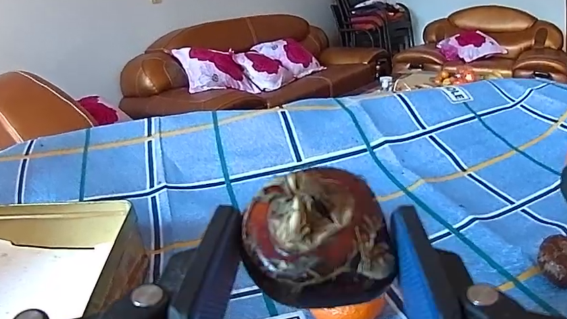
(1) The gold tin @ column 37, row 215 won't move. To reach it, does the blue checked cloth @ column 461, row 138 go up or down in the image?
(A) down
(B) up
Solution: A
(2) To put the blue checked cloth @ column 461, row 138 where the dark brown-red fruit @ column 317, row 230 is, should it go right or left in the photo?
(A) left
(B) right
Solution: A
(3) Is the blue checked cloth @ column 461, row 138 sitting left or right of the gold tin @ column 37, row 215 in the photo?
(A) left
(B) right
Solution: B
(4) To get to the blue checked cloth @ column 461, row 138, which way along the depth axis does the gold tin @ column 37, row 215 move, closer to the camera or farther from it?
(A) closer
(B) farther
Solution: B
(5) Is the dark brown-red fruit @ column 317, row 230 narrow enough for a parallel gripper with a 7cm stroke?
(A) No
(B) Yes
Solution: B
